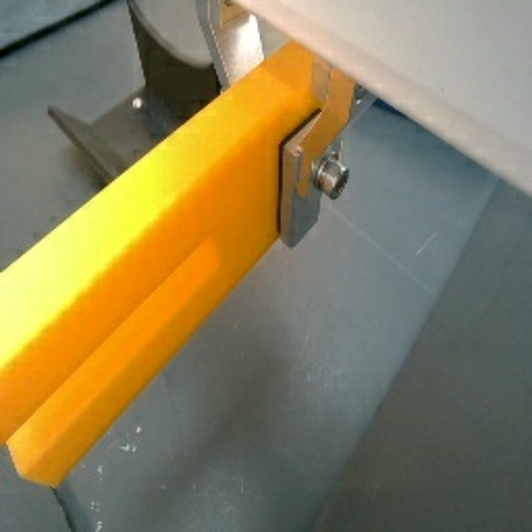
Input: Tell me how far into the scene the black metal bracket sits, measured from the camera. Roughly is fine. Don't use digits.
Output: thirty-one centimetres
